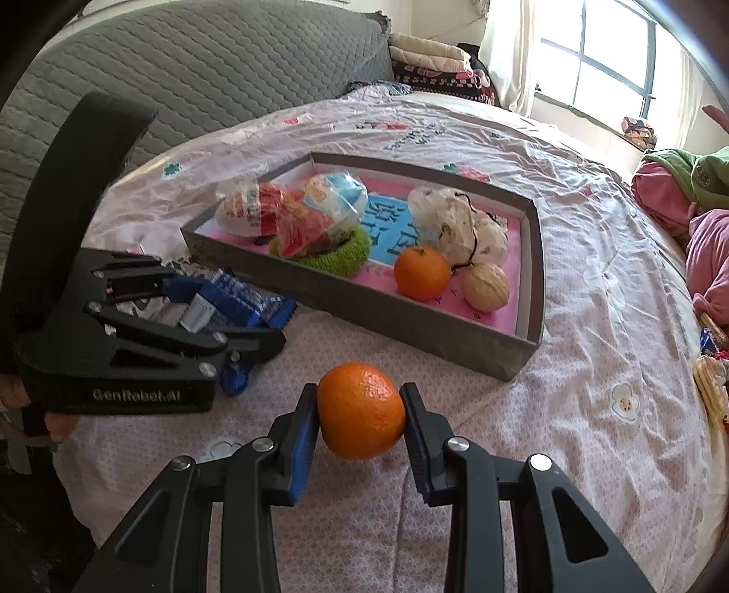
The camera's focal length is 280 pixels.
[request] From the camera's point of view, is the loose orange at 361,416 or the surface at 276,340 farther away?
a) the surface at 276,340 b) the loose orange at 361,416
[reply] a
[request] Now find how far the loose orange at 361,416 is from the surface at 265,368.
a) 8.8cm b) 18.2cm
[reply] a
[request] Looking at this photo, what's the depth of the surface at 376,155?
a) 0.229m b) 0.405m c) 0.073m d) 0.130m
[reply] b
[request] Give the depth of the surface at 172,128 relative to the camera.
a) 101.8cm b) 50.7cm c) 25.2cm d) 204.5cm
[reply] b
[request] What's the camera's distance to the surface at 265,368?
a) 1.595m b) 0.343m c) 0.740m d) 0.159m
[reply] d
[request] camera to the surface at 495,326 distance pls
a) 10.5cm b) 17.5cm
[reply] b
